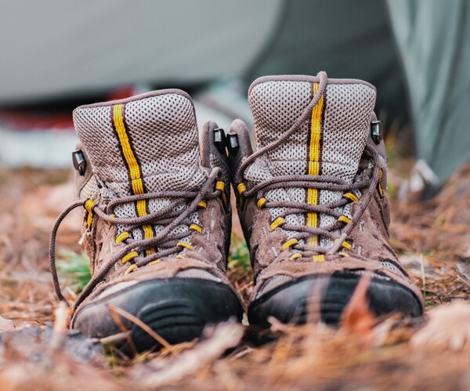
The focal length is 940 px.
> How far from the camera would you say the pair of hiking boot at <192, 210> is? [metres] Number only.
0.615
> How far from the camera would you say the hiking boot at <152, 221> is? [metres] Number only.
0.609
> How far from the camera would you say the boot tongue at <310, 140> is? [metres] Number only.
0.616
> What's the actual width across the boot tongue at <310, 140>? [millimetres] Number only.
73
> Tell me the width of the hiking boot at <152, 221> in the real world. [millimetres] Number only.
114
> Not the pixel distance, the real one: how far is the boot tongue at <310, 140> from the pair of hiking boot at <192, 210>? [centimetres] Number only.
9.0
